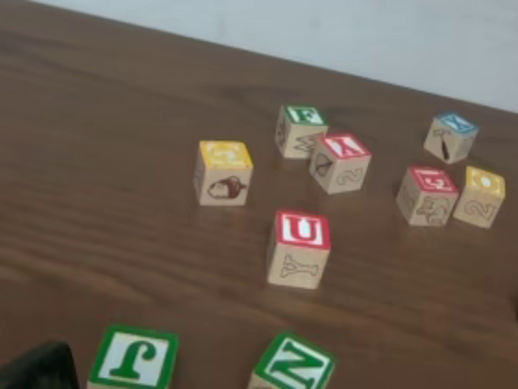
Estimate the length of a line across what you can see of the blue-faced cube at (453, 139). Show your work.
True size ~ 3.7 cm
Edge pixels: (431, 128), (471, 148)
Apparent size = sqrt((471 - 431)**2 + (148 - 128)**2) = 45 px
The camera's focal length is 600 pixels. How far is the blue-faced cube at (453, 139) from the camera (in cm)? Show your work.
Distance from the camera = focal length * true size / apparent size = 600 * 3.7 / 45 = 49.3 cm
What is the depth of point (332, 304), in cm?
33.8
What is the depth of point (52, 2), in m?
0.58
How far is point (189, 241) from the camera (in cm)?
35.3
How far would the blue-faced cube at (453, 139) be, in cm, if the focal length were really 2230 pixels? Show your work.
Distance from the camera = focal length * true size / apparent size = 2230 * 3.7 / 45 = 183.4 cm
